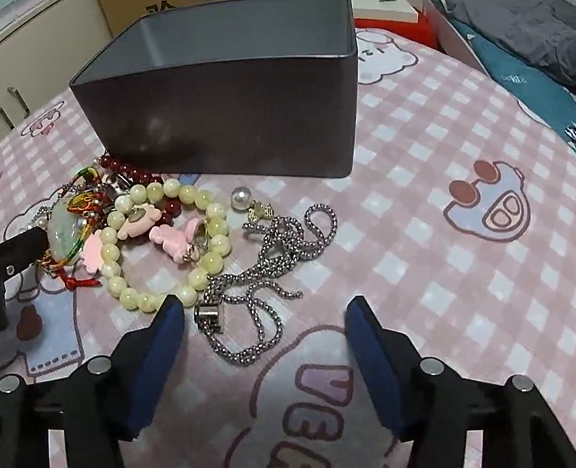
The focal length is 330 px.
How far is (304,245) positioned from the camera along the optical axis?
14.6 centimetres

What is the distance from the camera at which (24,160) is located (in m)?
0.21

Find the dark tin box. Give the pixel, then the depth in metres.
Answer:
(232, 121), 0.145 metres

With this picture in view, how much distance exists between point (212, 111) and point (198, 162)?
37 mm

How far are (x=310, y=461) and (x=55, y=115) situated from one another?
333 millimetres

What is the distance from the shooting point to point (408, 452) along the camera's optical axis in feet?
0.31

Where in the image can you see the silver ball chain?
[265,277]

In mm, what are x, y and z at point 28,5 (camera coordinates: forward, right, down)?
(567, -760, -679)

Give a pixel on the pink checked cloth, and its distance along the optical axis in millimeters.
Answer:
(451, 169), 165 millimeters

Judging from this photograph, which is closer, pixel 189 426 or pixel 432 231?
pixel 189 426

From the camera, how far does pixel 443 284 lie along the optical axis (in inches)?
5.15

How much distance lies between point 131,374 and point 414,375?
7.1 cm

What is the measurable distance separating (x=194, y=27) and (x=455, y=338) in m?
0.24

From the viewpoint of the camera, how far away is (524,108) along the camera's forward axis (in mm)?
197

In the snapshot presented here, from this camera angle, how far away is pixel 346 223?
0.15 meters

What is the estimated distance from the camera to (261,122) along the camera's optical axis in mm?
144

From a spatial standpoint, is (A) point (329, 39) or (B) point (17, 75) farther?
(B) point (17, 75)

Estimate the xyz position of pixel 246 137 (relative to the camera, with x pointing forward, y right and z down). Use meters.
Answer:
(0.152, -0.020, -0.046)

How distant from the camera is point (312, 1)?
0.17m
